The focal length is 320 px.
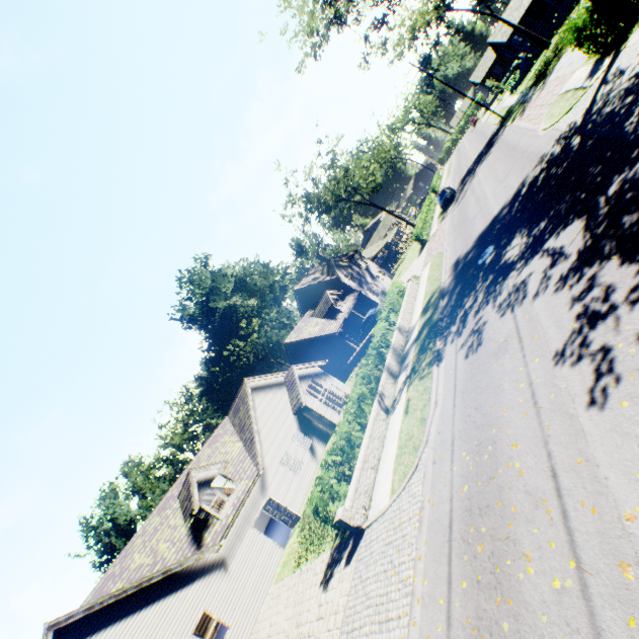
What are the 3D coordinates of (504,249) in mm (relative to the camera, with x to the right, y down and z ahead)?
(7750, -2918, 13529)

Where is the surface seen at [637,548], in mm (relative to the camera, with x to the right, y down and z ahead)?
(3851, 2772, 3921)

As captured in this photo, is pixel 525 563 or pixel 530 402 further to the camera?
pixel 530 402

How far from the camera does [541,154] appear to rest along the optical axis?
1634cm

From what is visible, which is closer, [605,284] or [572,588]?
[572,588]

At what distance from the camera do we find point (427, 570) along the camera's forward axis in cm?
692

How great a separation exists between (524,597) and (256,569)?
16.5 metres

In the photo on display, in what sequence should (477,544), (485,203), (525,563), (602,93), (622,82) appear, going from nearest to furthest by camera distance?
(525,563)
(477,544)
(622,82)
(602,93)
(485,203)

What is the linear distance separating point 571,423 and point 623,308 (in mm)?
2484

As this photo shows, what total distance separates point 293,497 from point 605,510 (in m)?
19.0

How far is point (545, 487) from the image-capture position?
551 cm

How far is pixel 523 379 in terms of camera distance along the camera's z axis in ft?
25.2

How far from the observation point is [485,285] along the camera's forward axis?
1325 cm

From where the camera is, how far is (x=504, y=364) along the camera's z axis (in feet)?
28.7

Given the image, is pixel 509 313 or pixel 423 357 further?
pixel 423 357

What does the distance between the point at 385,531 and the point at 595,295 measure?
8160 mm

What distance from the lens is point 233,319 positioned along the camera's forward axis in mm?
62436

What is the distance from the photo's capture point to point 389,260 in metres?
61.9

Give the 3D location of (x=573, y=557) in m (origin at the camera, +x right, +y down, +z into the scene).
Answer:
(3.53, 3.31, 4.50)

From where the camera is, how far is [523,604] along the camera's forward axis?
4.76m

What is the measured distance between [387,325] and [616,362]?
15.9 metres

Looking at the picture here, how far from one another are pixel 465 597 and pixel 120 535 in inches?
3247

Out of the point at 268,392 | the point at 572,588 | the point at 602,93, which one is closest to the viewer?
the point at 572,588
